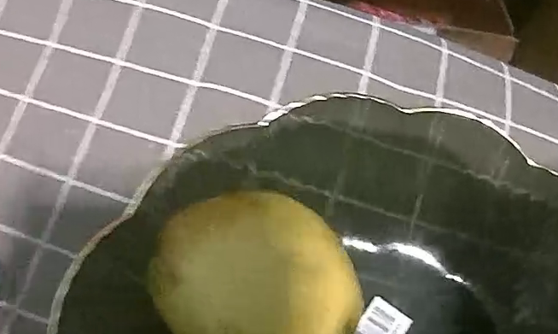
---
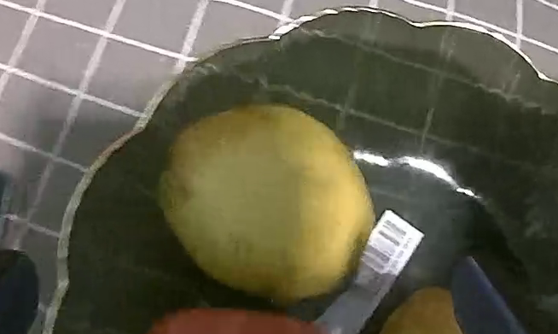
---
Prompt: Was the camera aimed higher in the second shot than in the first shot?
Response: No

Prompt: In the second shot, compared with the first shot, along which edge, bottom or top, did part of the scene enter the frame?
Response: Bottom

